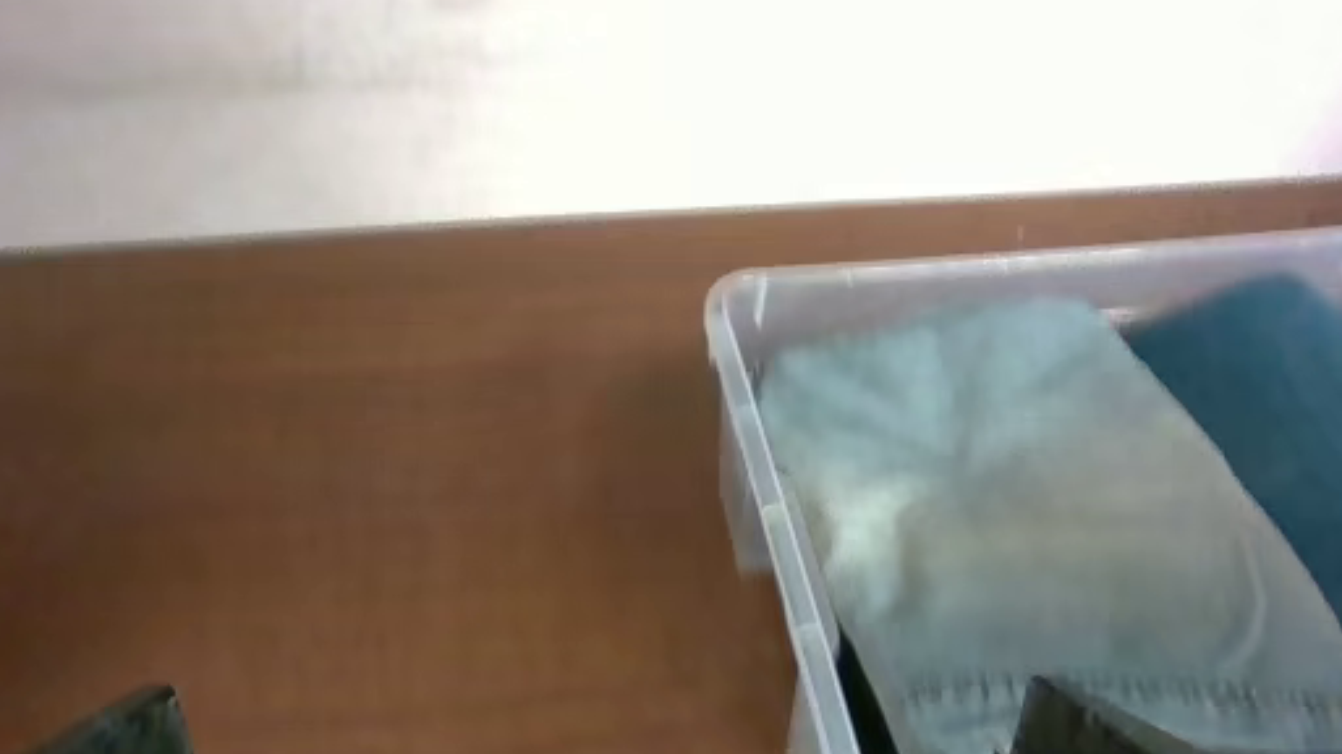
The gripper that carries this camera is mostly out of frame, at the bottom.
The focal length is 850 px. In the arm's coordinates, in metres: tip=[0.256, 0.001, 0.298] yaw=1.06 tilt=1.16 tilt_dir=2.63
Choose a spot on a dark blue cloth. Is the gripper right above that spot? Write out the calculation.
Dark blue cloth: at (1314, 399)
Spot straight below the gripper: below the image
Error right in the image ≈ 0.321 m
Error up in the image ≈ 0.225 m
Image right, in the arm's axes = (cos(yaw), sin(yaw)) = (cos(1.06), sin(1.06)) = (0.489, 0.872)
Image up, in the arm's axes = (-sin(yaw), cos(yaw)) = (-0.872, 0.489)
Move = error right * image right + error up * image up = 0.321 * (0.489, 0.872) + 0.225 * (-0.872, 0.489) = (-0.039, 0.390) m
Target = tip + move = (0.256, 0.001) + (-0.039, 0.390) = (0.217, 0.391) m
Length of the move = sqrt((-0.039)^2 + 0.390^2) = 0.392 m
Lined up (within 0.02 m)? 0.392 >= 0.02, so no
